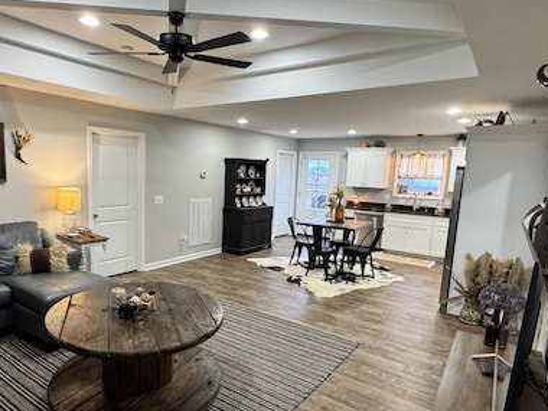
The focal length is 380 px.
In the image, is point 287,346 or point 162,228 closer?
point 287,346

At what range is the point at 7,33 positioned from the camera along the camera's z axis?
3154mm

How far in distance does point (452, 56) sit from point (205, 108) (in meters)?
2.93

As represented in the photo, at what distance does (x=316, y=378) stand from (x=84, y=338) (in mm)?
1753

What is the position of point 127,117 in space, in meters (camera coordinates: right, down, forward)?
(-2.09, -1.23, 5.21)

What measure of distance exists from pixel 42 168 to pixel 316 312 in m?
3.61

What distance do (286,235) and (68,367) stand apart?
688cm

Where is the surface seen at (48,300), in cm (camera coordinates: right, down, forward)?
(-185, 78, 285)

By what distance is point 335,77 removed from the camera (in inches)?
153

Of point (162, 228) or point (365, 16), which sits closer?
point (365, 16)

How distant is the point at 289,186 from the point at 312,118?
12.5 ft

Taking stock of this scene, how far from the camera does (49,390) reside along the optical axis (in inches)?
91.2

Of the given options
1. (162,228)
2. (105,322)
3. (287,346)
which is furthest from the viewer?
(162,228)

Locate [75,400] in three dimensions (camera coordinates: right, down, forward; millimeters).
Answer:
(-1286, 1261, 2245)

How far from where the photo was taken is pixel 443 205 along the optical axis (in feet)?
25.6

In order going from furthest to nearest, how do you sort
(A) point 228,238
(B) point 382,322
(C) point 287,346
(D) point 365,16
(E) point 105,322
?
1. (A) point 228,238
2. (B) point 382,322
3. (C) point 287,346
4. (D) point 365,16
5. (E) point 105,322

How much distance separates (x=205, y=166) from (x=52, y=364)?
14.5 feet

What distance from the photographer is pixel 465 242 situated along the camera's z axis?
4.51 metres

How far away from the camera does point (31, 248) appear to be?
11.6 ft

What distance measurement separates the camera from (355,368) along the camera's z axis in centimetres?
311

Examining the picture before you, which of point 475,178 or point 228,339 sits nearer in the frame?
point 228,339

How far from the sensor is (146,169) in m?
5.54

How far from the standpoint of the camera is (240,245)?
6.93 m
